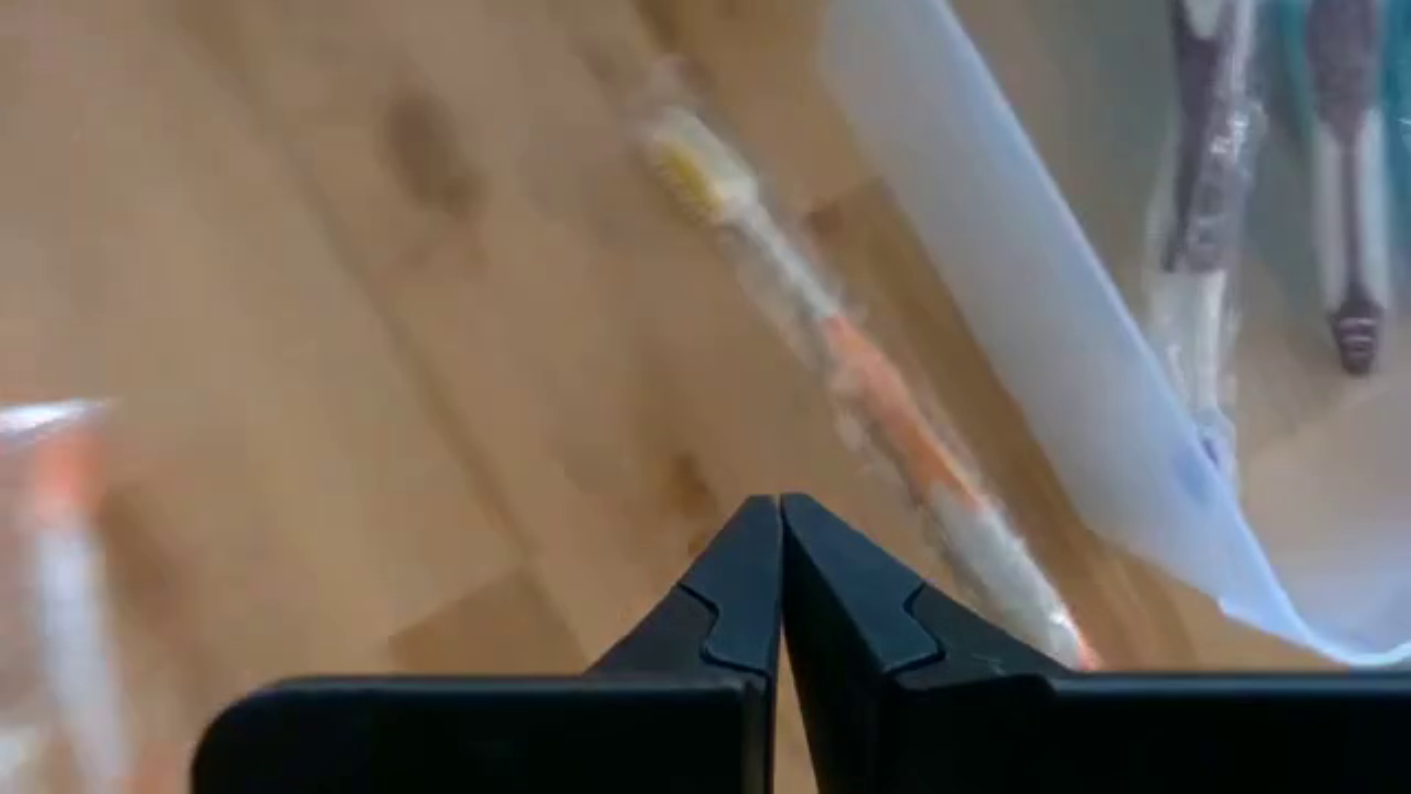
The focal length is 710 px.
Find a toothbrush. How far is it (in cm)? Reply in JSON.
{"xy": [708, 175], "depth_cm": 18.4}
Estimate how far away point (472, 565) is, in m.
0.175
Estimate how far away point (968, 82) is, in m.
0.192
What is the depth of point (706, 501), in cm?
18.1
